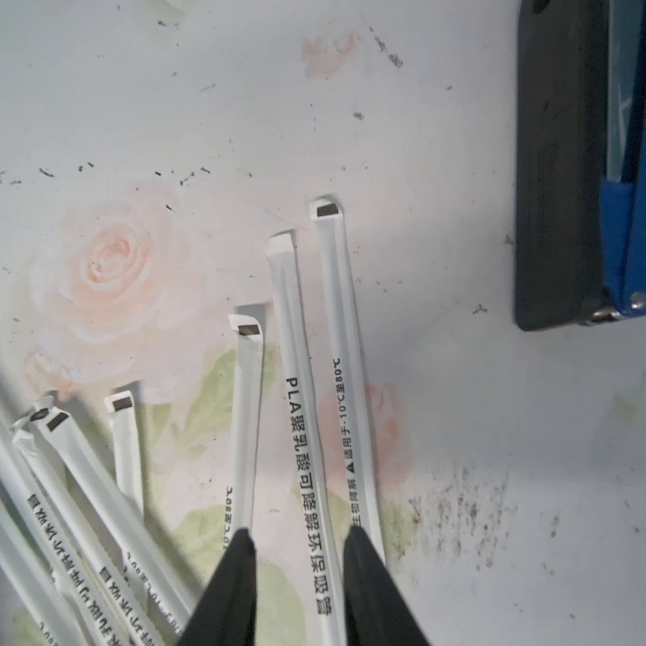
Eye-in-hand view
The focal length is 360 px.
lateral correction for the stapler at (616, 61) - right
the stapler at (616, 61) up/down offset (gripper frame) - up 11.3 cm
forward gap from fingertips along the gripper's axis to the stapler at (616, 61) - 10.8 cm
